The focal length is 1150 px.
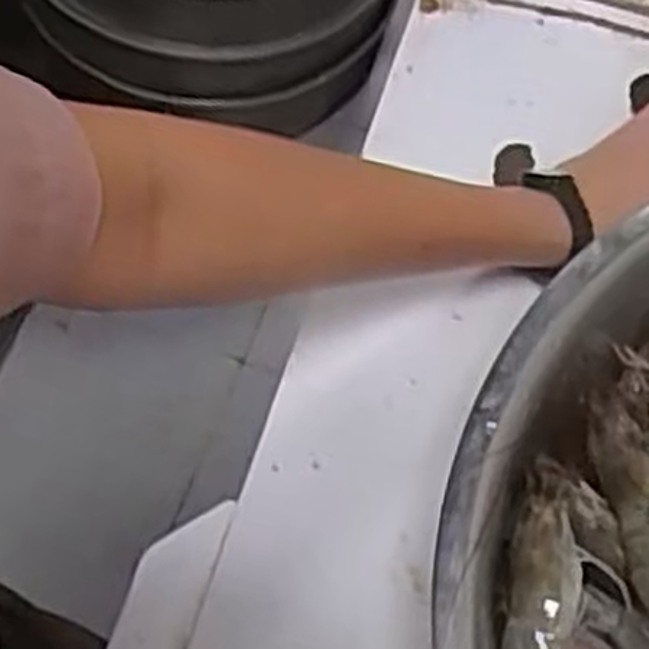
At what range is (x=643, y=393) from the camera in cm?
44.3

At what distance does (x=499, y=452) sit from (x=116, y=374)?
1.161 metres

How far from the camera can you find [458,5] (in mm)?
660

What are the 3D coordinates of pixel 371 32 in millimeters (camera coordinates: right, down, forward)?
(62, -368, 1487)

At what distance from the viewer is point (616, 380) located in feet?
1.483

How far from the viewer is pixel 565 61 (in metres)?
0.637

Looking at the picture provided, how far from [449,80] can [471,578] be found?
33.9 cm

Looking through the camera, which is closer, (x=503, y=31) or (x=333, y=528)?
(x=333, y=528)

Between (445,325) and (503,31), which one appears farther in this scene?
(503,31)

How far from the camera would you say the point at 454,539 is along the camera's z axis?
376 mm

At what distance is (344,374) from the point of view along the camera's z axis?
1.817ft

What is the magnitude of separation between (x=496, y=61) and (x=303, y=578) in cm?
30.5

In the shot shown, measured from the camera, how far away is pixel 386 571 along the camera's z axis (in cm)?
50.6

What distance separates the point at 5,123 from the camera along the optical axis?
1.166 feet

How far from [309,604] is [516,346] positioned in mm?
172

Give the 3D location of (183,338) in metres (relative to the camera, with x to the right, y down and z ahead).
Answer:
(-0.187, 0.020, 1.558)

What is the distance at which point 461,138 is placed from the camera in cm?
62.1

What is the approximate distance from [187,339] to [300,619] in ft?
3.527

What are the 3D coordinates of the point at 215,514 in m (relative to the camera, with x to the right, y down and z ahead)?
(-0.050, 0.088, 0.531)

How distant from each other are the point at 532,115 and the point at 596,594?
0.311m
